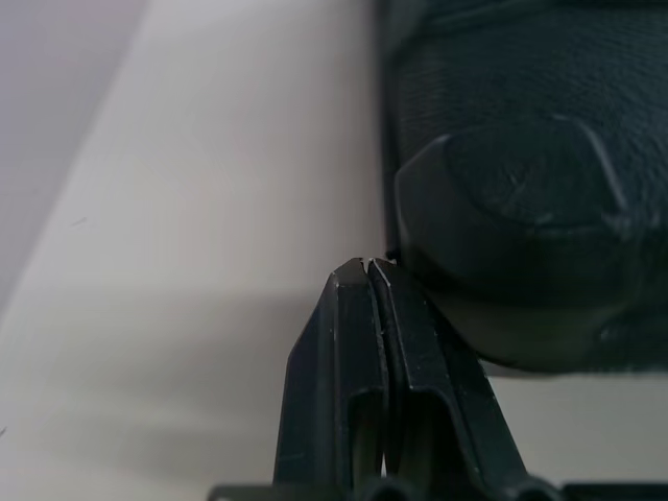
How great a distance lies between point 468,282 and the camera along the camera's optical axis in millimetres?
72

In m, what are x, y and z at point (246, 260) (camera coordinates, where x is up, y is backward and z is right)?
(-0.002, -0.123, -0.026)

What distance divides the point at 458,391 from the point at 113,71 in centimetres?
19.9

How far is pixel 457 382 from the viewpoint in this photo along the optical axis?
2.45 inches

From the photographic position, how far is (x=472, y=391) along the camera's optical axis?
61 millimetres

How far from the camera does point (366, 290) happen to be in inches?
3.03

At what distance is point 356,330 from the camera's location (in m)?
0.068

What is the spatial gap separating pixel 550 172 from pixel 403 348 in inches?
1.43

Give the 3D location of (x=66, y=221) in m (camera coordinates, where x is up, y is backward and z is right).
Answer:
(0.011, -0.149, -0.097)

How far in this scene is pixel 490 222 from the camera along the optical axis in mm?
65

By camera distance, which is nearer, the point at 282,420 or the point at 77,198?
the point at 282,420

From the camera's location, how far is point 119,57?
0.188 metres

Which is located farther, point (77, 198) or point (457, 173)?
point (77, 198)

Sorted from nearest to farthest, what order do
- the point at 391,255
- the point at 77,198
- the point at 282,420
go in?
1. the point at 282,420
2. the point at 391,255
3. the point at 77,198

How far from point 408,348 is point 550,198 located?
1.27 inches

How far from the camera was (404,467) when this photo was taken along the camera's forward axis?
0.066 meters

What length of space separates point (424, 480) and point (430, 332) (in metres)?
0.023

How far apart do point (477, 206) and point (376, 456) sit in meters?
0.042

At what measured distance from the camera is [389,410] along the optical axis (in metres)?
0.062

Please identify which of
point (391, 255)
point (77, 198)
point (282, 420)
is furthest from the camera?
point (77, 198)

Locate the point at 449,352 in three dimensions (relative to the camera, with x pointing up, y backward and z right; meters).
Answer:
(-0.016, -0.067, 0.019)

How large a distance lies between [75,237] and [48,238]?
0.037ft
